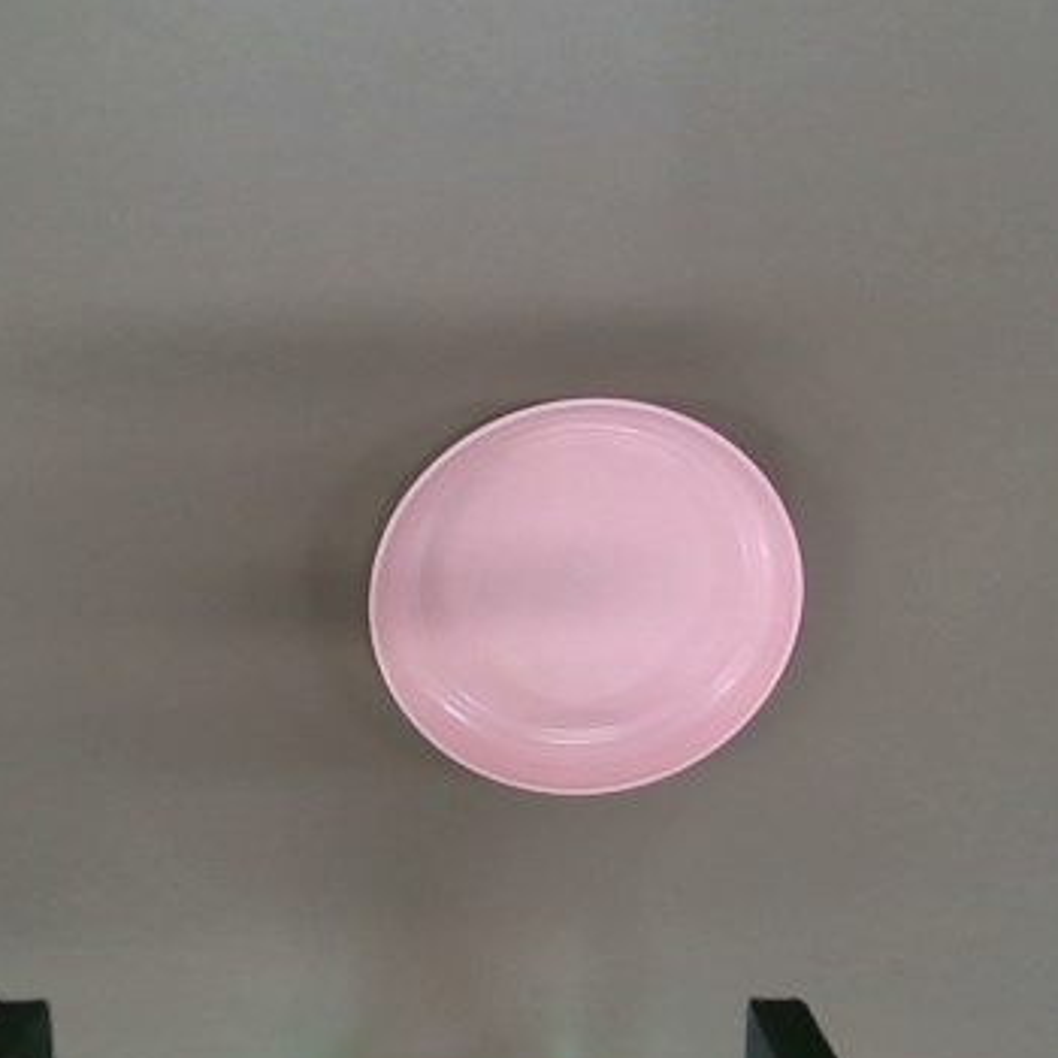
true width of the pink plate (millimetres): 197
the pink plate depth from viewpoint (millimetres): 556
